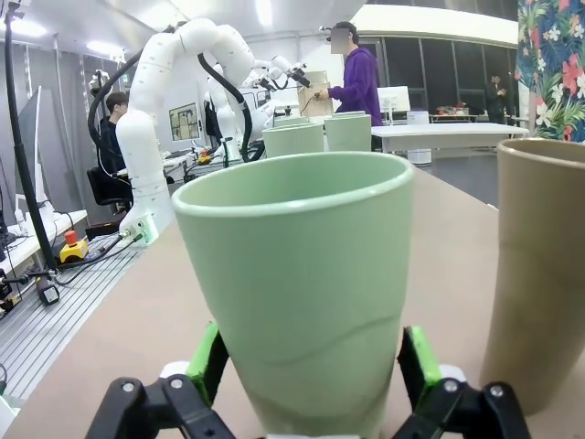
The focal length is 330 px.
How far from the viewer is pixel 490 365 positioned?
17.5 centimetres

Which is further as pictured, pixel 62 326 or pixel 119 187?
pixel 119 187

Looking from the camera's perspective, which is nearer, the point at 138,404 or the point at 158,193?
the point at 138,404

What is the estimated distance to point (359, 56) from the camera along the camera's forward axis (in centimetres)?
210.8

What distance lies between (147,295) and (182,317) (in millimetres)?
83

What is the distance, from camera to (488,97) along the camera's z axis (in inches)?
190.34

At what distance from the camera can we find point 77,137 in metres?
3.850

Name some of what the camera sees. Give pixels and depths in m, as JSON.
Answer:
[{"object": "brown cup", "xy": [539, 275], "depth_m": 0.123}]

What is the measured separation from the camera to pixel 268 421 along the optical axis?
0.411ft

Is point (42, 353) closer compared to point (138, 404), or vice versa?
point (138, 404)

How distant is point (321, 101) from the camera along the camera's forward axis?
2.434 metres

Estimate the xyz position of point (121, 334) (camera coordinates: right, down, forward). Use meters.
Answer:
(-0.183, 0.111, 0.304)

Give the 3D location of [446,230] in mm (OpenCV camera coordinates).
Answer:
(227, -1, 447)

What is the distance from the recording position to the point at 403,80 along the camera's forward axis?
5223 mm

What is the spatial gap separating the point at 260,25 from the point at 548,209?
5711 mm

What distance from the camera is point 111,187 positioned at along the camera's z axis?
2.685 metres

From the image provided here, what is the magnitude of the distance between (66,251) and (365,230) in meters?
1.055

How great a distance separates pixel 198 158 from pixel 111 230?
90.7 cm
